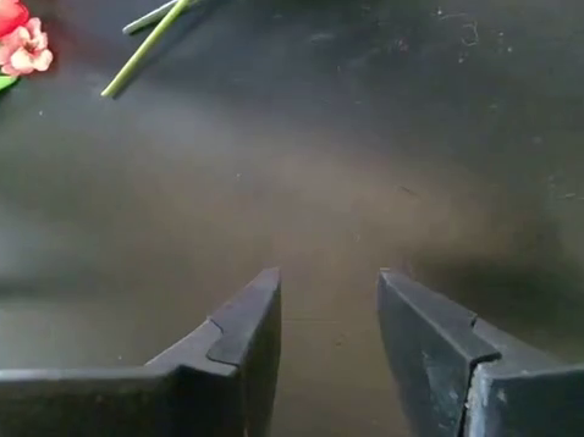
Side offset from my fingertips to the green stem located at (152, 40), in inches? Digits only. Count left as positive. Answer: +4.4
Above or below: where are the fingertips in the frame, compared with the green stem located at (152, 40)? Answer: below
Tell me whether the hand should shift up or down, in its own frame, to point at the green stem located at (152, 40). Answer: up
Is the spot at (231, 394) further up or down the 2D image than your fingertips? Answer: down
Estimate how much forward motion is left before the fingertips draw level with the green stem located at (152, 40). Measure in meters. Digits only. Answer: 0.195
